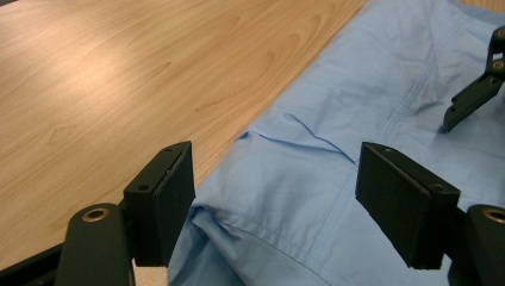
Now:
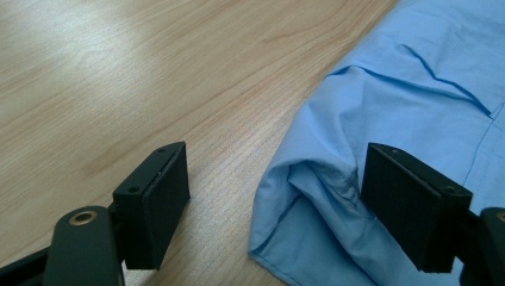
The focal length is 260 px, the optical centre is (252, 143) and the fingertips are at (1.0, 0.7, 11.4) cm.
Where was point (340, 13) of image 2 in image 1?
[261, 79]
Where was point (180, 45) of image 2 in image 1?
[130, 118]
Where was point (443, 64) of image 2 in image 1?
[322, 125]
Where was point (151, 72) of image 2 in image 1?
[105, 143]
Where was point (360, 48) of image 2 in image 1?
[261, 115]
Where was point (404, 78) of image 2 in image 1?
[288, 139]
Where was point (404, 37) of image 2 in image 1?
[289, 107]
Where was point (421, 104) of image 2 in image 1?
[303, 157]
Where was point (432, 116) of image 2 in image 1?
[312, 166]
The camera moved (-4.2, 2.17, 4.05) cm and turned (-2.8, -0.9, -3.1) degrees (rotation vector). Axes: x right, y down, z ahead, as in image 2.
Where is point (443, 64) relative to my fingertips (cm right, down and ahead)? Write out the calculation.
In image 1: (322, 125)
Lens distortion: small
Without the rotation = (322, 125) rotated by (2.8, 0.9, 3.1) degrees = (328, 116)
Disparity in x = 328 - 443 = -115 px
Pixels from centre = 328 - 252 = 76 px
Depth = (focal length · move right - pixels from centre · move ahead) / disparity = (260 · (-4.2) - 76 · 4.05) / (-115) = (-1092 - 307.8) / (-115) = -1399.8 / (-115) = 12.2 cm
Right of the camera = (x - centre x) · depth / focal length = (443 - 252) · 12.2 / 260 = 9.0 cm
Down from the camera = (y - centre y) · depth / focal length = (64 - 143) · 12.2 / 260 = -3.7 cm
Offset = (right, down, depth) - fingertips = (9.0, -3.7, 12.2) - (1.0, 0.7, 11.4) = (8.0, -4.4, 0.8) cm
Is that point where the fingertips would close? no
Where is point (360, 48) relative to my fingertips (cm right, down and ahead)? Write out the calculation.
In image 1: (261, 115)
Lens distortion: small
Without the rotation = (261, 115) rotated by (2.8, 0.9, 3.1) degrees = (267, 103)
Disparity in x = 267 - 360 = -93 px
Pixels from centre = 267 - 252 = 15 px
Depth = (focal length · move right - pixels from centre · move ahead) / disparity = (260 · (-4.2) - 15 · 4.05) / (-93) = (-1092 - 60.75) / (-93) = -1152.75 / (-93) = 12.4 cm
Right of the camera = (x - centre x) · depth / focal length = (360 - 252) · 12.4 / 260 = 5.2 cm
Down from the camera = (y - centre y) · depth / focal length = (48 - 143) · 12.4 / 260 = -4.5 cm
Offset = (right, down, depth) - fingertips = (5.2, -4.5, 12.4) - (1.0, 0.7, 11.4) = (4.2, -5.2, 1.0) cm
Is that point where the fingertips would close? no
